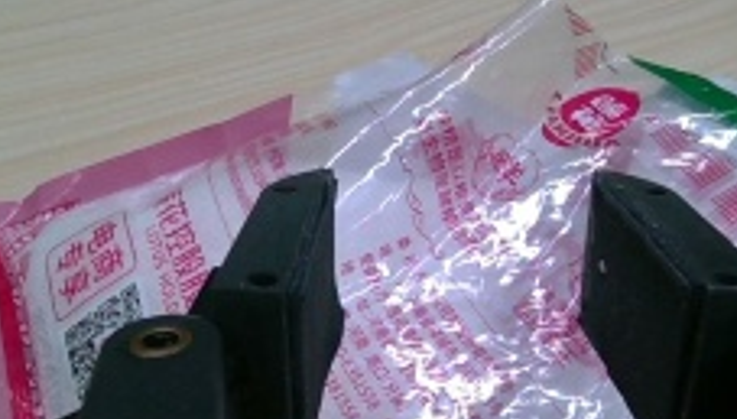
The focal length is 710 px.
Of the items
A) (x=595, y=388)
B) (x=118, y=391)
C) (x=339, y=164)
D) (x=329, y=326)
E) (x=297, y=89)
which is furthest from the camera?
(x=297, y=89)

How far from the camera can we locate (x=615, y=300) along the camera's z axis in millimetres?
98

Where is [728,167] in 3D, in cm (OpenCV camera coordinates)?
(9.1, -1.1, 17.1)

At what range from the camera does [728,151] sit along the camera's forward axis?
0.175 metres

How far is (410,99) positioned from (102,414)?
0.129 metres

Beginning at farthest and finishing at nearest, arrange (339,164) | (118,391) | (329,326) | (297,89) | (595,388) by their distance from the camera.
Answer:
(297,89) → (339,164) → (595,388) → (329,326) → (118,391)

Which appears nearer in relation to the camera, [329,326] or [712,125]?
[329,326]

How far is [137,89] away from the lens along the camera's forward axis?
0.266 metres

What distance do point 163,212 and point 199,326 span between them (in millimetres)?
107

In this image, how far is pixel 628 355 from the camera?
0.094 m

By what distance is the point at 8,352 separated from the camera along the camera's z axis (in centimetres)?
17.9

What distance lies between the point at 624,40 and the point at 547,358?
0.185 meters

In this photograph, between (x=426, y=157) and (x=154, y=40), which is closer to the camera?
(x=426, y=157)

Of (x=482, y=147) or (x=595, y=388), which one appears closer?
(x=595, y=388)

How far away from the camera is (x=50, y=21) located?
0.972ft

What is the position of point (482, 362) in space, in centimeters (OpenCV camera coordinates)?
(2.5, 3.4, 15.3)

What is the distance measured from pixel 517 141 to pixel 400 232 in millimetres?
44

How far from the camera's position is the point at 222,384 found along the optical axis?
68 mm

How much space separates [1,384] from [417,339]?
0.101 m

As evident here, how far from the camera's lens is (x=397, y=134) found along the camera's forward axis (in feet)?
0.579

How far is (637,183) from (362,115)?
0.089 metres

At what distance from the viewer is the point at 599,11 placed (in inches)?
12.01

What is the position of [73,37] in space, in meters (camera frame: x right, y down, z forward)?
(-0.116, -0.068, 0.288)
